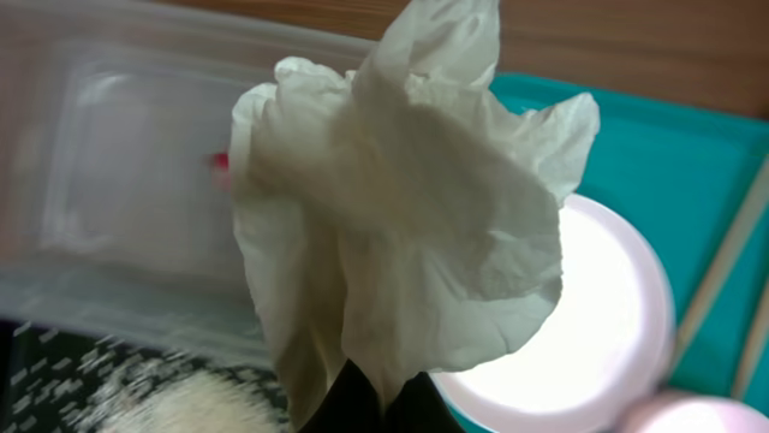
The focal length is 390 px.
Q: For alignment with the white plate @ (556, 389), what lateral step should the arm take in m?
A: 0.134 right
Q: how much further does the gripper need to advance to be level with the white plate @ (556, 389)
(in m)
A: 0.143
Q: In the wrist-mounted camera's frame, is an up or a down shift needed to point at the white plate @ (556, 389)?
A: down
